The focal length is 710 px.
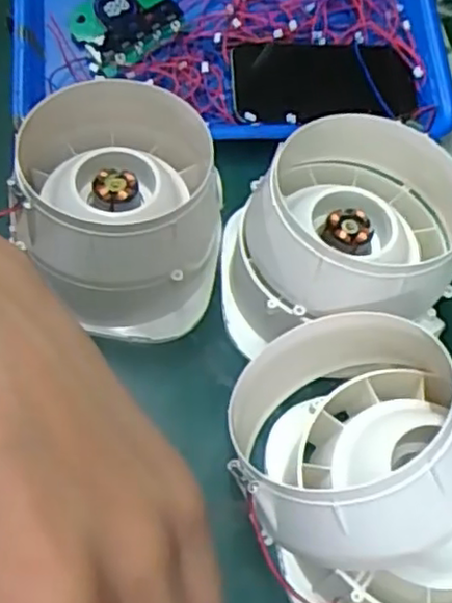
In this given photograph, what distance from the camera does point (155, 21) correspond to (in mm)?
550

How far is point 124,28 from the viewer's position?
1.788ft

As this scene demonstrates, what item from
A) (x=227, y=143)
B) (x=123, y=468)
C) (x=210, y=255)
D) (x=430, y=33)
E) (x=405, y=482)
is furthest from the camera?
(x=430, y=33)

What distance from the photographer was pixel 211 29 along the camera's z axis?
0.559 m

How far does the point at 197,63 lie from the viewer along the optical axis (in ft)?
1.763

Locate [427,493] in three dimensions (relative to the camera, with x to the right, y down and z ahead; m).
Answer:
(0.086, 0.082, 0.318)

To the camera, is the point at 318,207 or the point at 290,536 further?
the point at 318,207

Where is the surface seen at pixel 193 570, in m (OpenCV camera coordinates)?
(-0.007, 0.054, 0.146)

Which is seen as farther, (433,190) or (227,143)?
(227,143)

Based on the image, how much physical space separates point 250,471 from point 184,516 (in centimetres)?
19.8

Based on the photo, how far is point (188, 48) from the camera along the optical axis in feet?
1.803

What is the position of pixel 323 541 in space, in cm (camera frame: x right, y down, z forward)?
(4.4, 10.8, 33.2)

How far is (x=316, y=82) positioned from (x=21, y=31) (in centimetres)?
24.6

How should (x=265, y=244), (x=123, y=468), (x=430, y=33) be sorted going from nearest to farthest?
(x=123, y=468), (x=265, y=244), (x=430, y=33)

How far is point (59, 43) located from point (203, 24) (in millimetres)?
115

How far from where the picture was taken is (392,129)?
0.435 m

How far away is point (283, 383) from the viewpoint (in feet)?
1.367

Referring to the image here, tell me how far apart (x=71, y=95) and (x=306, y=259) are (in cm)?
17.6

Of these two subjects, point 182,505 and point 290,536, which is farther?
point 290,536

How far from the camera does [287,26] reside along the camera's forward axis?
1.868ft

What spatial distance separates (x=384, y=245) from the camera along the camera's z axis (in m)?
0.426

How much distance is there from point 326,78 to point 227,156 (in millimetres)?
145

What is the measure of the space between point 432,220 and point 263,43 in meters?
0.212
